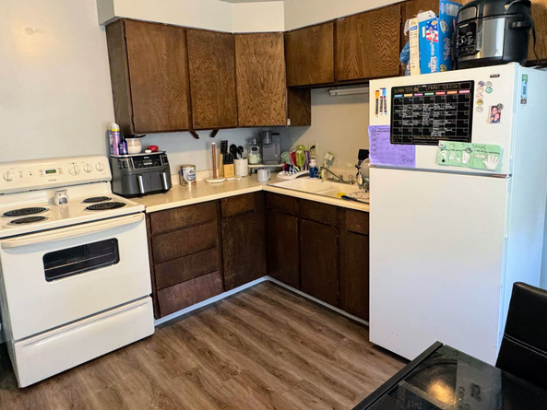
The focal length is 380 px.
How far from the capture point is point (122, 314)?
2.43 meters

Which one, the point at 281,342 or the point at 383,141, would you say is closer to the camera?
the point at 383,141

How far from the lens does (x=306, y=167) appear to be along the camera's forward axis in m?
3.34

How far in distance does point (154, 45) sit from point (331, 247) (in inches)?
73.2

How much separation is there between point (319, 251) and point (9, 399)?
1934 millimetres

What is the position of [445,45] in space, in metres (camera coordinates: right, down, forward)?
(0.84, -0.78, 1.80)

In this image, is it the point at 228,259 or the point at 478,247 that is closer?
the point at 478,247

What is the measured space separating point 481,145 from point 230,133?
2256mm

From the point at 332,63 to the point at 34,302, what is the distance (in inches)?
92.9

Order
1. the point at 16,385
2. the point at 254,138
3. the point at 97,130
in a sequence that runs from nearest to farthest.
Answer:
the point at 16,385 < the point at 97,130 < the point at 254,138

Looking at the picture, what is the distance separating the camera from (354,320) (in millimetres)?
2696

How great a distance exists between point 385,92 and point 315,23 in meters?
1.11

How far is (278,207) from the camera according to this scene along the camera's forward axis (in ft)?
9.69

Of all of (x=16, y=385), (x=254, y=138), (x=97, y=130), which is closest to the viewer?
(x=16, y=385)

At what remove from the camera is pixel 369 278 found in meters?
2.34

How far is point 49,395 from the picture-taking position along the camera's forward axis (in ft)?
6.97

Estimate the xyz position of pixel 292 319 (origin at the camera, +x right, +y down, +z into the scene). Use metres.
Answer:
(0.14, 0.79, 2.75)

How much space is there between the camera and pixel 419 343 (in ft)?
7.00

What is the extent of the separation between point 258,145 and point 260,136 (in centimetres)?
8

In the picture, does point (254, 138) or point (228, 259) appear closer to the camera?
point (228, 259)

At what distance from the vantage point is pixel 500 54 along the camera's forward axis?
1605mm

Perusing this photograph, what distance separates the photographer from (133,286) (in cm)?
244

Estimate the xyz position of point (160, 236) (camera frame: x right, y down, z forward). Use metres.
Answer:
(-0.74, 0.20, 2.57)
